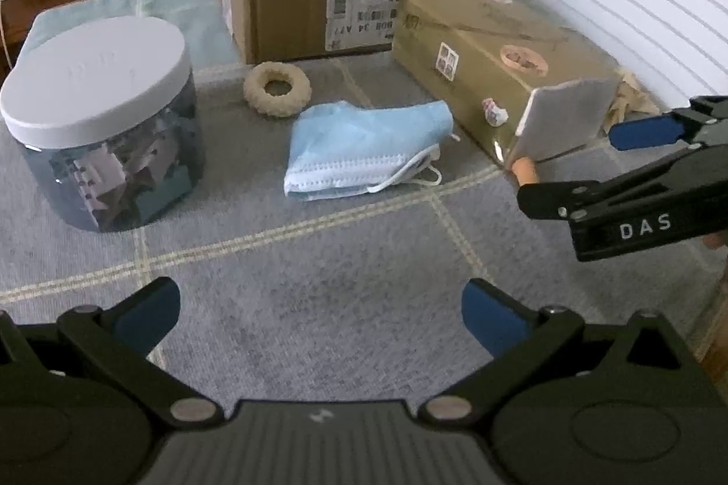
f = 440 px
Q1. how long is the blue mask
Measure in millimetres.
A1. 74 millimetres

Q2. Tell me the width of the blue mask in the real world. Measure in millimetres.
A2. 41 millimetres

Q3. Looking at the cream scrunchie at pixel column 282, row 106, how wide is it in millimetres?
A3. 42 millimetres

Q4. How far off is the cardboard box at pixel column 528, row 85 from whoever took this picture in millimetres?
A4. 199 millimetres

